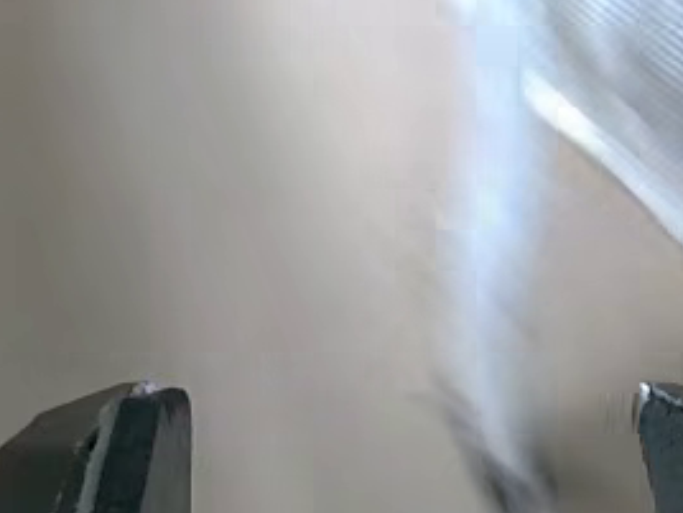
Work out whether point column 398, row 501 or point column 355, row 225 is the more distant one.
Point column 355, row 225.
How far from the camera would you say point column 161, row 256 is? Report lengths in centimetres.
16.9 centimeters.
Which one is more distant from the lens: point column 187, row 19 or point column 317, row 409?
Point column 187, row 19.
